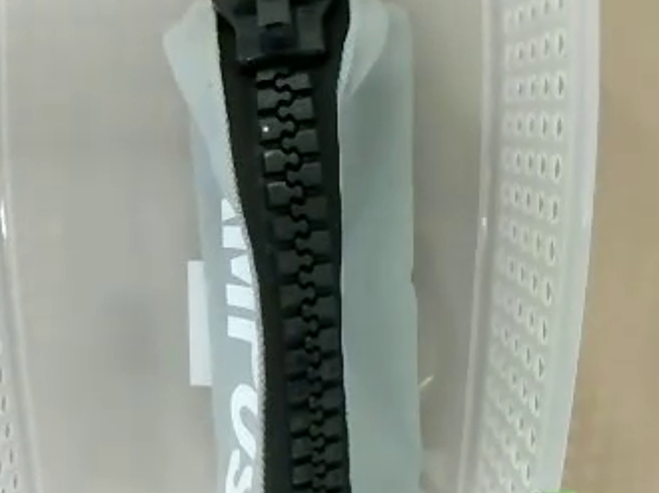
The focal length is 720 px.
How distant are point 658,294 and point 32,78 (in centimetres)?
26.0

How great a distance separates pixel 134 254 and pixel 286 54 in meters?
0.125

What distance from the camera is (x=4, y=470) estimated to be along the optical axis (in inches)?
10.31

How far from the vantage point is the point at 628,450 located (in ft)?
0.939

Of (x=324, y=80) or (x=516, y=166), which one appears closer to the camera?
(x=324, y=80)

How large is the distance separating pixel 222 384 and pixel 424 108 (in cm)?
12.4

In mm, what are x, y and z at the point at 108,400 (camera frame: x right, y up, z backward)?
(-89, -61, -278)

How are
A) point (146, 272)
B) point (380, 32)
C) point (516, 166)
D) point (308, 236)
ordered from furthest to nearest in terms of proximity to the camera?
point (146, 272), point (516, 166), point (380, 32), point (308, 236)

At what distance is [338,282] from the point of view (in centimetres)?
17.5

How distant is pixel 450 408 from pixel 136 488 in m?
0.134

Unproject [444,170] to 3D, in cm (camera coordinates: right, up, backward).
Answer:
(4.2, 2.8, -26.3)

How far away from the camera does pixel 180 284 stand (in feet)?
0.885

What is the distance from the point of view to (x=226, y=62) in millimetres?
175

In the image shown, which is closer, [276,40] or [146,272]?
[276,40]

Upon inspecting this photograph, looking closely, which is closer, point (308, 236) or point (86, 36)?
point (308, 236)

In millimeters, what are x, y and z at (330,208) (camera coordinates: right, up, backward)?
(0, 9, -173)

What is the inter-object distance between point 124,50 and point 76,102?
2.7cm

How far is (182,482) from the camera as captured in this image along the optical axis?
0.928ft

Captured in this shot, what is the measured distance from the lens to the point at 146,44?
0.834ft

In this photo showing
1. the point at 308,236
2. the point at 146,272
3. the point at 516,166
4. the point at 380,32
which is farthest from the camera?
the point at 146,272

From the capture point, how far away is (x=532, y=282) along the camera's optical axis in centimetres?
22.4

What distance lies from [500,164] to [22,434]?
0.715 ft

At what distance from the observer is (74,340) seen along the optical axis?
0.900 feet
